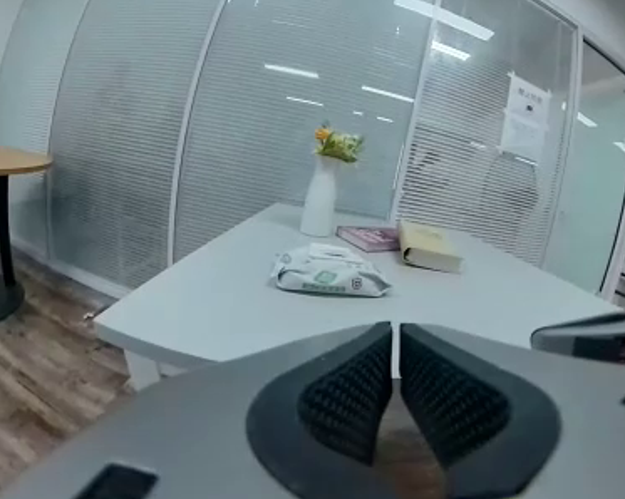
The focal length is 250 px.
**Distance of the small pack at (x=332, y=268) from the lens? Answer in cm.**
Around 42.3 centimeters.

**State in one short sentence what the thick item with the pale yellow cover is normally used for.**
It is normally used for reading.

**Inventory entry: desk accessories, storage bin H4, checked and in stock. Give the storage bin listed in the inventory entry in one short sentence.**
The storage bin listed is H4.

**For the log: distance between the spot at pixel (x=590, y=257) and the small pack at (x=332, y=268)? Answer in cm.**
Around 222.7 centimeters.

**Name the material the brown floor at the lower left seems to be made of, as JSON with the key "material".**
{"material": "wood"}

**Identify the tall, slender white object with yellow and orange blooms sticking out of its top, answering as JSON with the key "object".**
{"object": "vase"}

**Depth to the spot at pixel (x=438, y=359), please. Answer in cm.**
Around 8.0 centimeters.

